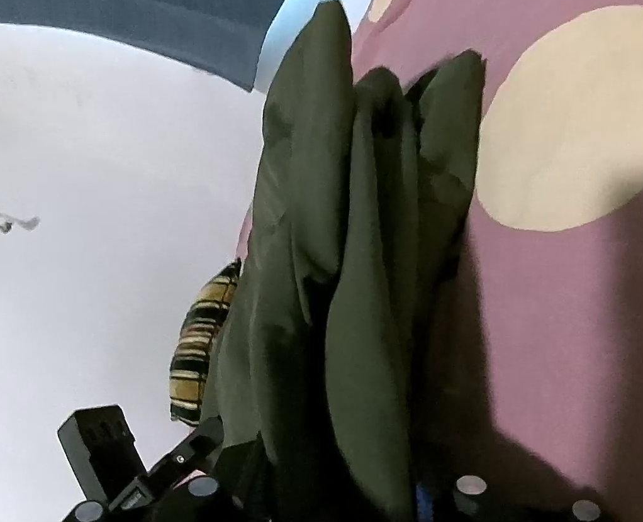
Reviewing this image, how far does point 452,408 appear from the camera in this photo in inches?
4.57

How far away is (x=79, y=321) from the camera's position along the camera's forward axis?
3.633 ft

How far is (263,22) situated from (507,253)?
750 mm

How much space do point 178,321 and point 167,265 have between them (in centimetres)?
19.6

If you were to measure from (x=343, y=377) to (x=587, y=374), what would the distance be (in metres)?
0.065

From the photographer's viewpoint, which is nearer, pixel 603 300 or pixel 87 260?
pixel 603 300

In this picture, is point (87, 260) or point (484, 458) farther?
point (87, 260)

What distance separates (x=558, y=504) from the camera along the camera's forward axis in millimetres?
65

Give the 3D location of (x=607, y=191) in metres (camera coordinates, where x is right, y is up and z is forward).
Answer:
(0.076, 0.022, 0.085)

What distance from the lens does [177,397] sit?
0.860 m

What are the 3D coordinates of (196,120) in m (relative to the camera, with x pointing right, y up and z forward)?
(-0.370, 0.428, 1.080)

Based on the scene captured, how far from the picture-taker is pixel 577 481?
0.207 feet

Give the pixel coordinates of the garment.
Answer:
[358, 263]

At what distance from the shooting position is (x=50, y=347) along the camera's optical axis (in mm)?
1040

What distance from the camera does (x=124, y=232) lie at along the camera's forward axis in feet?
4.076

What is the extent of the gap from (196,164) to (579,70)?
1286 mm

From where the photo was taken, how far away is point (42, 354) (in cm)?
102.1

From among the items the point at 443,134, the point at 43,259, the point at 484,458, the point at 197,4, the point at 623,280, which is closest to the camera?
the point at 623,280
